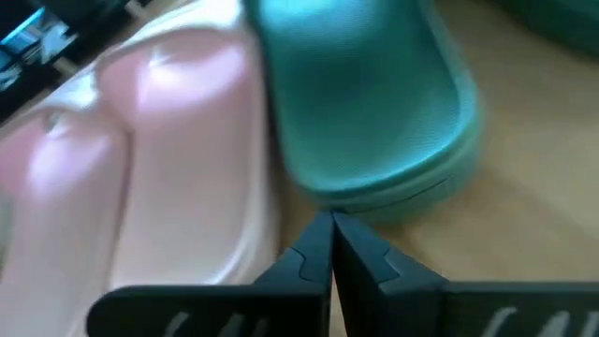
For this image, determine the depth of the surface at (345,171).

Estimated at 11.8 cm.

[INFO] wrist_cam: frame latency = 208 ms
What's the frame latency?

The frame latency is 208 ms.

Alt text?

A black gripper above shiny pink and green rounded objects on a tan surface.

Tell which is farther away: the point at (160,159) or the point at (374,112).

Farther: the point at (160,159)

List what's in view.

Pink rounded items, green rounded items, black gripper, tan surface

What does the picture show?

A blurry close-up from a gripper's camera shows glossy, rounded pink and teal-green objects lying on a light brown surface.

